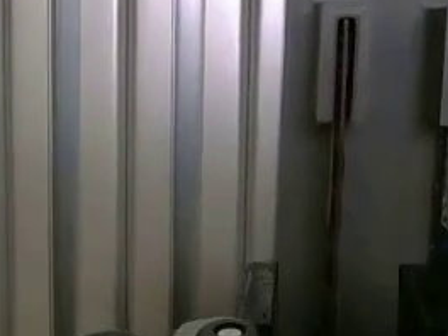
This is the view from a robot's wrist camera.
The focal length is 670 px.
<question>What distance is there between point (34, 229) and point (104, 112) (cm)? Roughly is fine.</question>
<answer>5 cm.</answer>
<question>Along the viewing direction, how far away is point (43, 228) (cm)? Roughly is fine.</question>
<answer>23 cm.</answer>
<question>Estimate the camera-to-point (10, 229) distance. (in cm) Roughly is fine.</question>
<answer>23 cm.</answer>
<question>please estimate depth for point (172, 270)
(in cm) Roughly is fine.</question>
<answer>23 cm.</answer>
